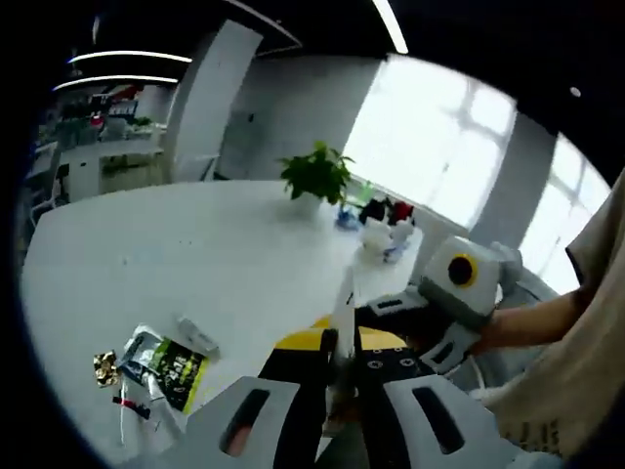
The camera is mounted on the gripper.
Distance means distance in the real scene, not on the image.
Measured point to point, the spot at (493, 265) and the spot at (205, 235) are 70 cm apart.
The real-world distance between the spot at (443, 220) and the spot at (396, 139) is approximately 102 cm.
The spot at (446, 343) and the spot at (428, 239) differ in depth, and the closer of them is the spot at (446, 343).
